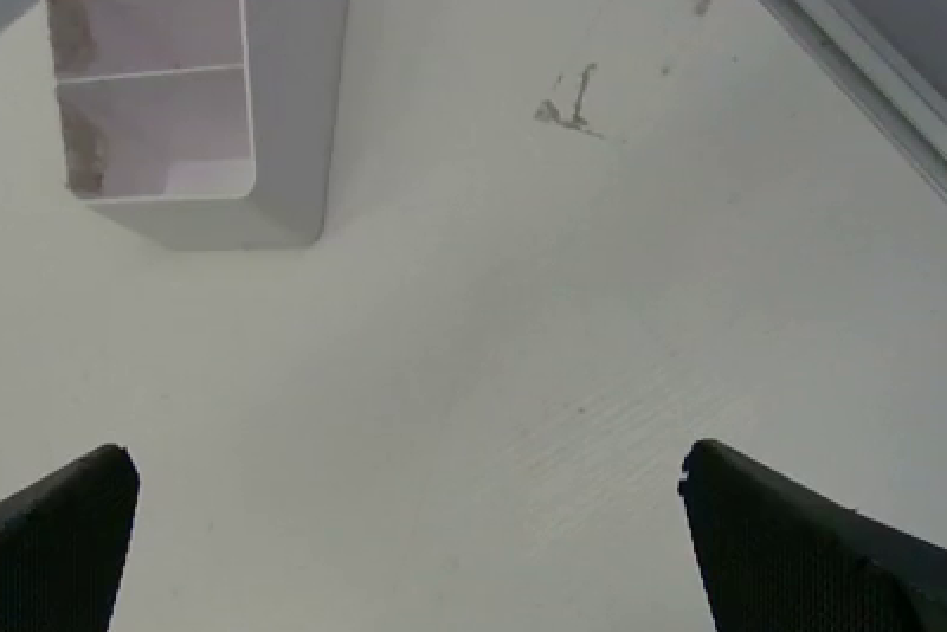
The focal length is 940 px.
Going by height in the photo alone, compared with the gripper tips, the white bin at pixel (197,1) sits higher.
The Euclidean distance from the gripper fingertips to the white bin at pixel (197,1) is 324 millimetres.
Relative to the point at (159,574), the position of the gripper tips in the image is higher.
